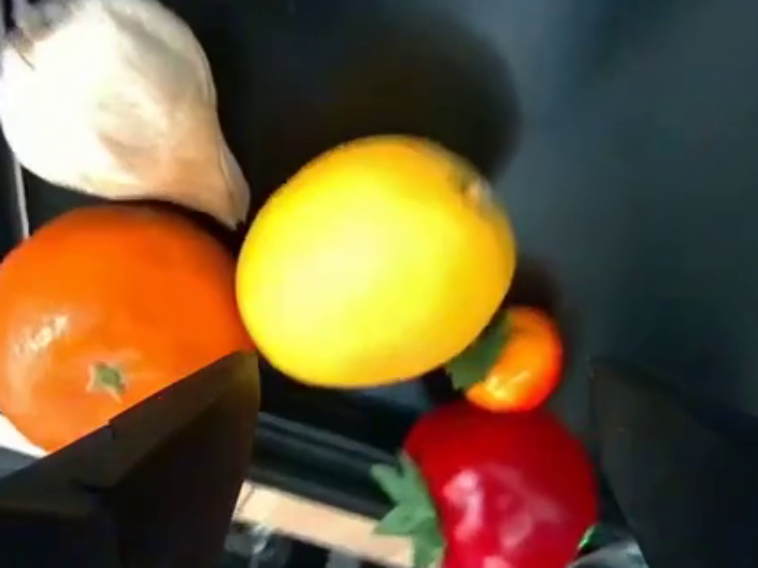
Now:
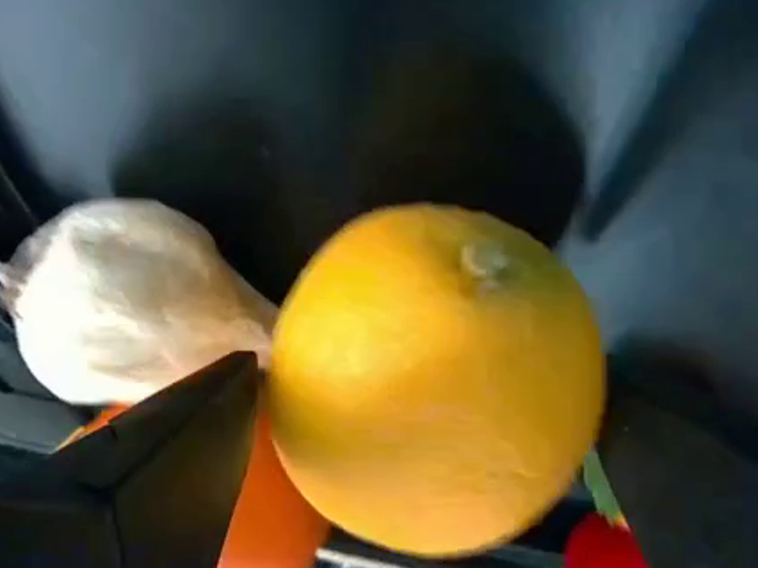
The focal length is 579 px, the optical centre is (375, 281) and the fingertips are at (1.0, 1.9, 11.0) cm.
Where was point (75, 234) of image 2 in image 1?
[108, 6]
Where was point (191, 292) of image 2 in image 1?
[195, 102]
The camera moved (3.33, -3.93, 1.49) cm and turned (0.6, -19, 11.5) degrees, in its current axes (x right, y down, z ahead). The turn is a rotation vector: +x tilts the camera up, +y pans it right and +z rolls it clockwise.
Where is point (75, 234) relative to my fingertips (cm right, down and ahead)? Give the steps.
Same point in image 1: (108, 6)
Lens distortion: small
Without the rotation = (108, 6) rotated by (-0.6, 19, -11.5) degrees = (274, 75)
Shift in x = 274 - 75 = 199 px
Pixels from centre = 274 - 375 = -101 px
Depth = (focal length · move right - pixels from centre · move ahead) / shift = (579 · 3.33 - (-101) · 1.49) / 199 = (1928.07 - (-150.49)) / 199 = 2078.56 / 199 = 10.4 cm
Right of the camera = (x - centre x) · depth / focal length = (75 - 375) · 10.4 / 579 = -5.4 cm
Down from the camera = (y - centre y) · depth / focal length = (234 - 281) · 10.4 / 579 = -0.8 cm
From the fingertips = (right, down, depth) - fingertips = (-5.4, -0.8, 10.4) - (1.0, 1.9, 11.0) = (-6.4, -2.7, -0.6) cm
Between the fingers? no
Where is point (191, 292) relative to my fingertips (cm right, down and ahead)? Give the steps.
Same point in image 1: (195, 102)
Lens distortion: small
Without the rotation = (195, 102) rotated by (-0.6, 19, -11.5) degrees = (362, 137)
Shift in x = 362 - 191 = 171 px
Pixels from centre = 362 - 375 = -13 px
Depth = (focal length · move right - pixels from centre · move ahead) / shift = (579 · 3.33 - (-13) · 1.49) / 171 = (1928.07 - (-19.37)) / 171 = 1947.44 / 171 = 11.4 cm
Right of the camera = (x - centre x) · depth / focal length = (191 - 375) · 11.4 / 579 = -3.6 cm
Down from the camera = (y - centre y) · depth / focal length = (292 - 281) · 11.4 / 579 = 0.2 cm
From the fingertips = (right, down, depth) - fingertips = (-3.6, 0.2, 11.4) - (1.0, 1.9, 11.0) = (-4.6, -1.7, 0.4) cm
Between the fingers? maybe
